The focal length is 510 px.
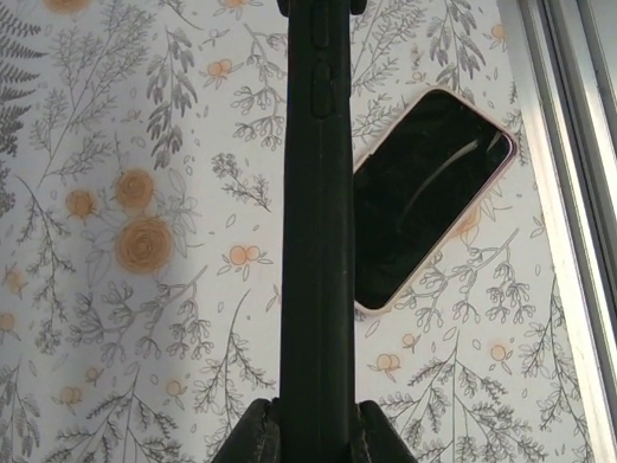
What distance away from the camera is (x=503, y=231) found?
1.086ft

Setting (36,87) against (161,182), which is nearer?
(161,182)

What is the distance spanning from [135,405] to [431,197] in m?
0.230

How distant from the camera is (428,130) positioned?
340mm

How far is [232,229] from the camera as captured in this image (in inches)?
13.49

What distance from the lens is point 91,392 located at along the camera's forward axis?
1.062 ft

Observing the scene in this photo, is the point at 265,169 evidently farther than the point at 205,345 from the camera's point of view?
Yes

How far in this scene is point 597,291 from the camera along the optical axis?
0.320 m

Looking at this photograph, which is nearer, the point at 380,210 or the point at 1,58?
the point at 380,210

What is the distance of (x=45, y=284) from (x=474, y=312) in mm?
282

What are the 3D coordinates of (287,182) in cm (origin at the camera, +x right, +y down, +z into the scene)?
(-0.4, -0.8, 9.1)

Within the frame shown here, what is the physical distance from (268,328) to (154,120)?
6.63 inches

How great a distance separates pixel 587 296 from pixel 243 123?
253mm

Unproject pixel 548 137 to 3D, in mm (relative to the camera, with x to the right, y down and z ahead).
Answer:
(162, -63, 345)

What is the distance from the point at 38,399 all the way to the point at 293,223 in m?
0.311

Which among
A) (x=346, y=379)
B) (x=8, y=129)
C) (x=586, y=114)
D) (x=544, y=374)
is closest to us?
(x=346, y=379)

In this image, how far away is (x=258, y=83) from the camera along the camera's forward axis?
1.201ft

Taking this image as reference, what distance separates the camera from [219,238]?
342 millimetres

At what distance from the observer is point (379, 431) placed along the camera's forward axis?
75 mm

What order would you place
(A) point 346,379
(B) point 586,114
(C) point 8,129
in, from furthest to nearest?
(C) point 8,129 → (B) point 586,114 → (A) point 346,379

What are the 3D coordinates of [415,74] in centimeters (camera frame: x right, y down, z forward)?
(7.4, -11.0, 36.0)

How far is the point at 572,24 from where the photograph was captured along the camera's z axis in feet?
1.180

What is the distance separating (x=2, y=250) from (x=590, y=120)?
1.336 ft
